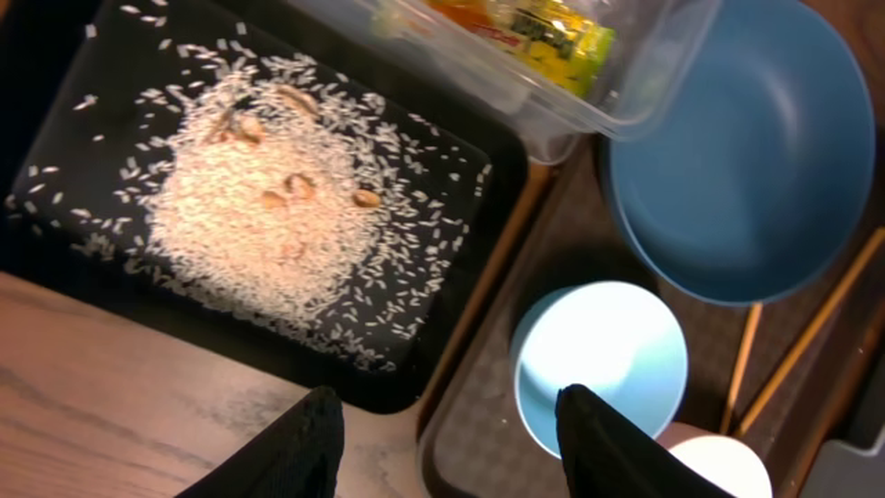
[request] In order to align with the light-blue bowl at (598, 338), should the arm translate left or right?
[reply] right
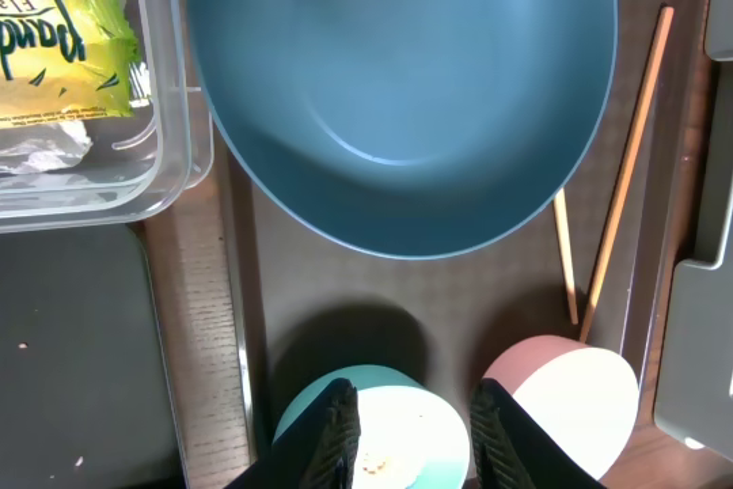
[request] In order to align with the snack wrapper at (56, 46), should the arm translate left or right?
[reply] left
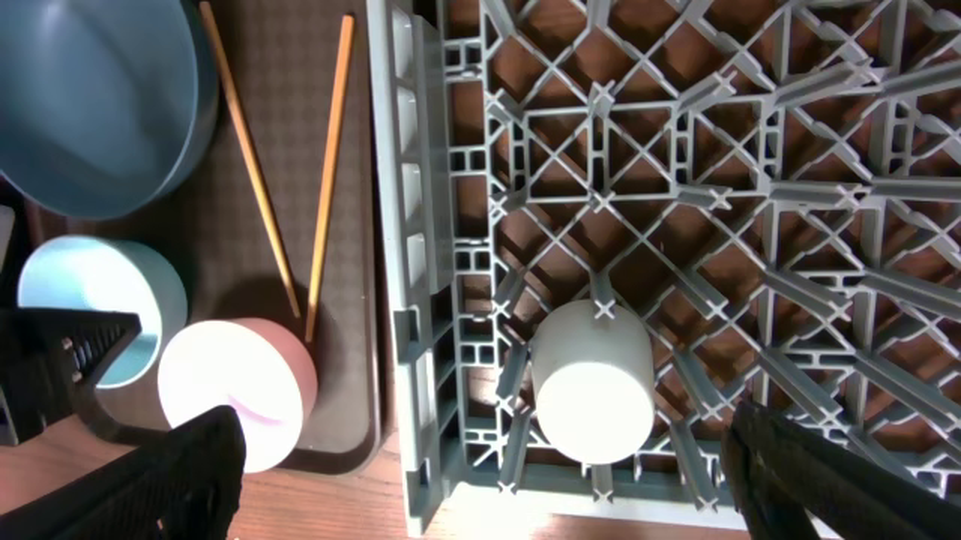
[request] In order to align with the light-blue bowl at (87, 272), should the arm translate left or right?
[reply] left
